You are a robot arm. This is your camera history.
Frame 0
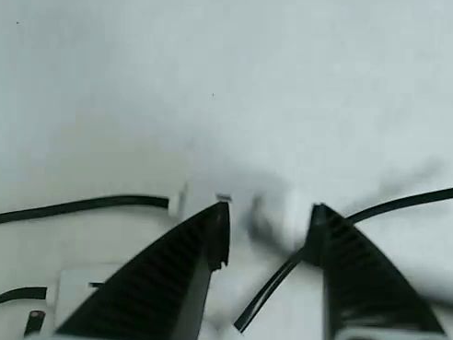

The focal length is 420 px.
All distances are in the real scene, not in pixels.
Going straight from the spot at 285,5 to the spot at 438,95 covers 8.7 cm.
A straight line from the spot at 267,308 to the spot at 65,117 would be 13.9 cm long.
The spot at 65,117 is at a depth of 22.1 cm.
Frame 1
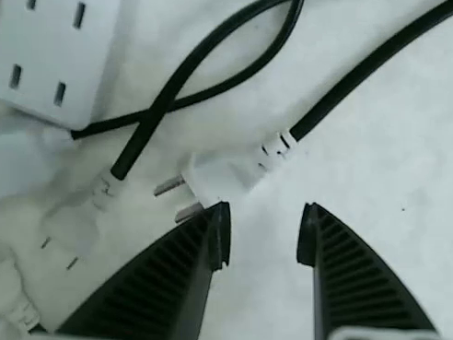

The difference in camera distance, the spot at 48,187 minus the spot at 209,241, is 4.2 cm.
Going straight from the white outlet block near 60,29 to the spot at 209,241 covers 7.0 cm.
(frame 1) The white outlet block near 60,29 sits 11.2 cm from the camera.
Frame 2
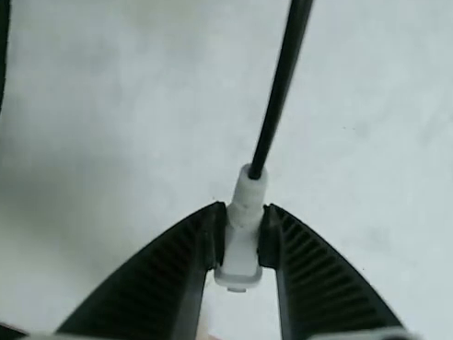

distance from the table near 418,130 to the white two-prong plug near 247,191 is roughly 11.6 cm
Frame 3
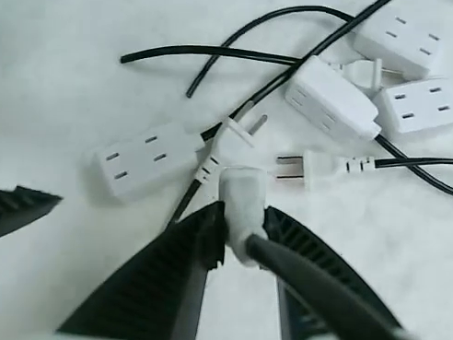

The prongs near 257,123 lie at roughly 24.5 cm from the camera.
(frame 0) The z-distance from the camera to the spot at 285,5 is 21.0 cm.
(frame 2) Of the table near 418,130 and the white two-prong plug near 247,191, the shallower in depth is the white two-prong plug.
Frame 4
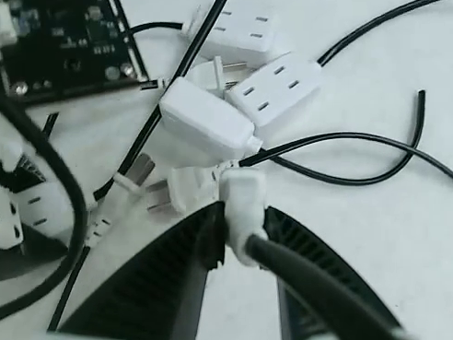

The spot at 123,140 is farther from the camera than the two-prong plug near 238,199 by 11.8 cm.
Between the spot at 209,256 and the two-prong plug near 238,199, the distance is 2.1 cm.
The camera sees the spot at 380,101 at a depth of 23.7 cm.
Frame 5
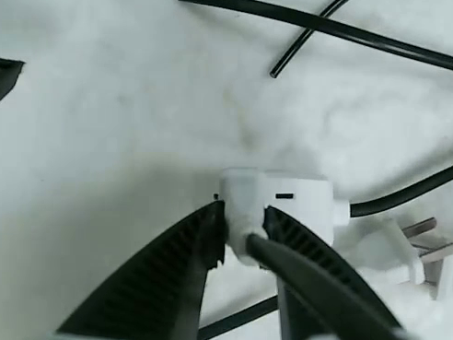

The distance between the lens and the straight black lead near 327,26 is 15.2 cm.
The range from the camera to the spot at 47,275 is 17.4 cm.
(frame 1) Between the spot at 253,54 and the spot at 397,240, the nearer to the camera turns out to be the spot at 253,54.
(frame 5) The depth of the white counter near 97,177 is 17.7 cm.
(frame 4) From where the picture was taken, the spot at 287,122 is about 23.7 cm away.
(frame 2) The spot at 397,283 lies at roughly 24.0 cm from the camera.
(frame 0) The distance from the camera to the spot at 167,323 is 8.6 cm.
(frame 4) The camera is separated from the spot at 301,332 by 8.3 cm.
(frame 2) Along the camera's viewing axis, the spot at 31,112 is 21.2 cm out.
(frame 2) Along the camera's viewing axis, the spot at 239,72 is 19.5 cm out.
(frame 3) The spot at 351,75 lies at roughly 23.9 cm from the camera.
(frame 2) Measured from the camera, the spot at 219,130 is 20.9 cm away.
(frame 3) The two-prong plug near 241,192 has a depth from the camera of 13.2 cm.
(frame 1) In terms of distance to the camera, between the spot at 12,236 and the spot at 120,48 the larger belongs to the spot at 12,236.
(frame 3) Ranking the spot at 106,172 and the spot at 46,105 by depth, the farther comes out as the spot at 46,105.
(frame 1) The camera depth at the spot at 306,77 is 13.4 cm.
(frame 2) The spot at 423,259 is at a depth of 23.2 cm.
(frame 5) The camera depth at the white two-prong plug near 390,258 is 16.3 cm.
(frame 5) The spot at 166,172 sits 17.6 cm from the camera.
